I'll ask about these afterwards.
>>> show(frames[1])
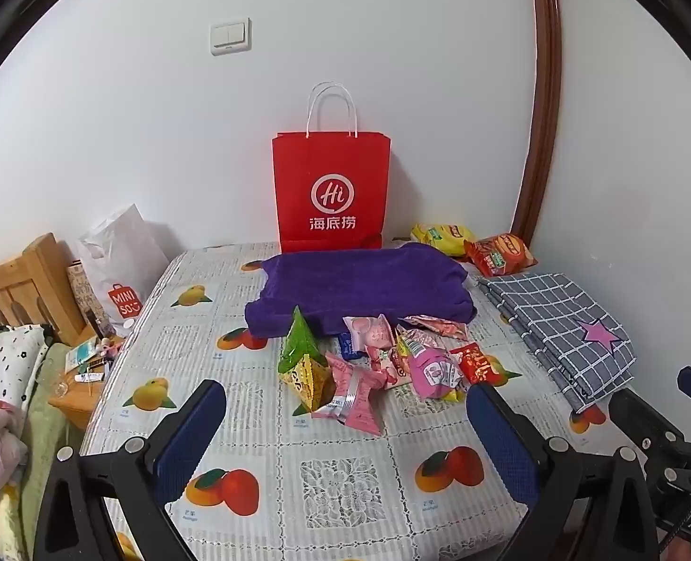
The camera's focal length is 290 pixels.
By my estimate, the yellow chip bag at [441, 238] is 26.3 inches from the camera.
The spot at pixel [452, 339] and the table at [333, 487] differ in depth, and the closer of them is the table at [333, 487].
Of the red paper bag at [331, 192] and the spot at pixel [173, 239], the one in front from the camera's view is the red paper bag at [331, 192].
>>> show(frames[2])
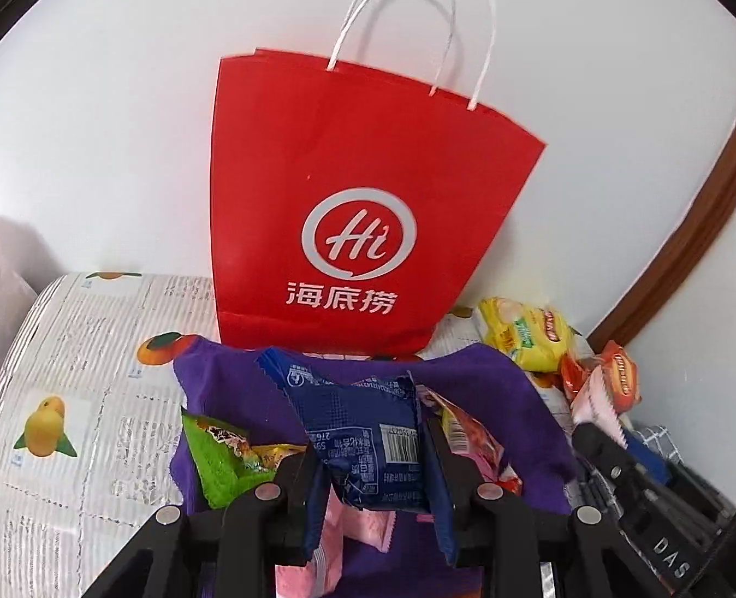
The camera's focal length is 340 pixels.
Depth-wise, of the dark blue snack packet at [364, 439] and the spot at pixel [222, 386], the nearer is the dark blue snack packet at [364, 439].
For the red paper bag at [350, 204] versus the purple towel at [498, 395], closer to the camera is the red paper bag.
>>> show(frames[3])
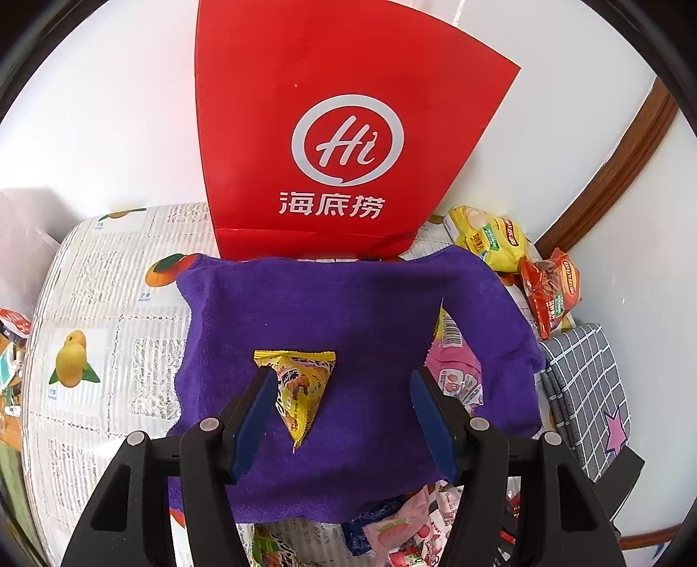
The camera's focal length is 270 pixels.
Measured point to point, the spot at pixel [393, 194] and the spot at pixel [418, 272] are 3.8 inches apart.
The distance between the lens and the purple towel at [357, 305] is 10.6 inches.
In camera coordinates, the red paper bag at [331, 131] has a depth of 6.4 inches.
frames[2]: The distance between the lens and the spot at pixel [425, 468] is 3.7 inches.
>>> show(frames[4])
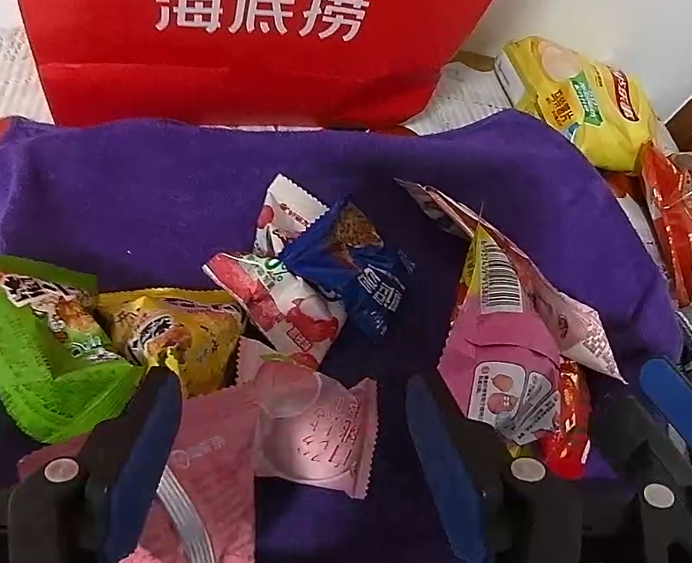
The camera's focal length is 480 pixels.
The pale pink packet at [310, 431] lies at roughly 7.2 inches from the camera.
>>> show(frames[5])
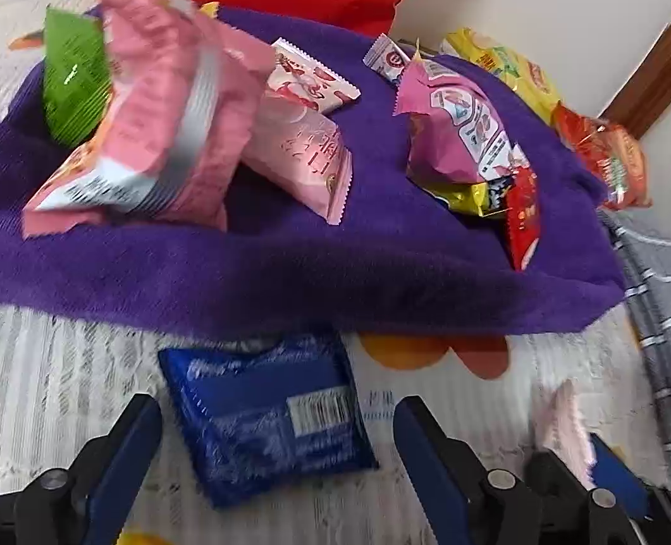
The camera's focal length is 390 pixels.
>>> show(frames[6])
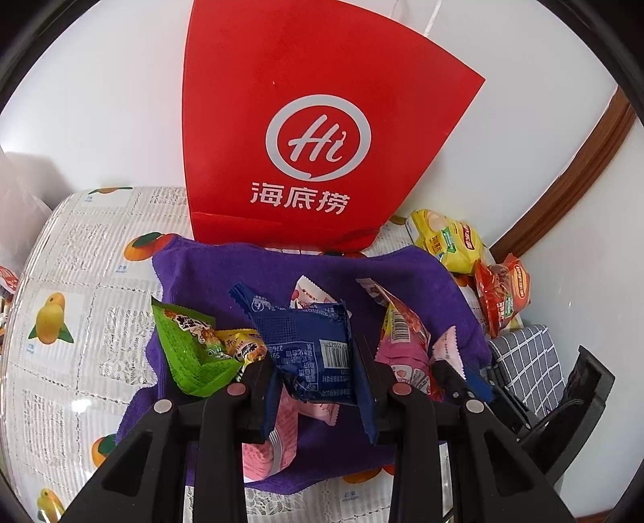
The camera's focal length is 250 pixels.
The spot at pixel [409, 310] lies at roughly 10.4 inches from the camera.
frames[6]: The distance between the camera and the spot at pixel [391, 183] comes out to 8.8 inches.
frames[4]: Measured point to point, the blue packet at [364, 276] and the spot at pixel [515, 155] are 5.3 inches apart.
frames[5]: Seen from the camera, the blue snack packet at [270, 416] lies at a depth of 4.3 inches.
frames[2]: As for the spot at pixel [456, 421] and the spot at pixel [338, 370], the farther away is the spot at pixel [338, 370].
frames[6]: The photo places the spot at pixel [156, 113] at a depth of 8.1 inches.
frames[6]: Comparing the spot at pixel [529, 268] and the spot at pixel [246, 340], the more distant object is the spot at pixel [529, 268].
